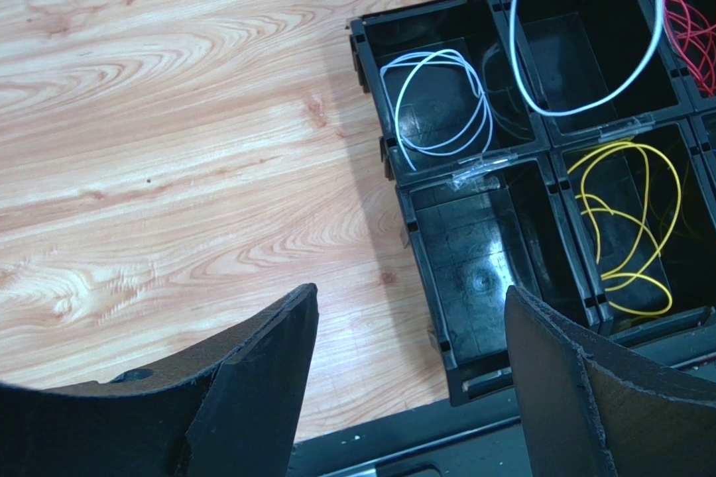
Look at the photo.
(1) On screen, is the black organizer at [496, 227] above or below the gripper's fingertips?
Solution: above
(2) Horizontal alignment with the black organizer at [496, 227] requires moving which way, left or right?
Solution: right
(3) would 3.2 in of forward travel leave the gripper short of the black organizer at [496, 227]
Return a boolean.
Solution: true
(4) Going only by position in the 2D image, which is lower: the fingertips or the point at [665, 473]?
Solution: the point at [665, 473]
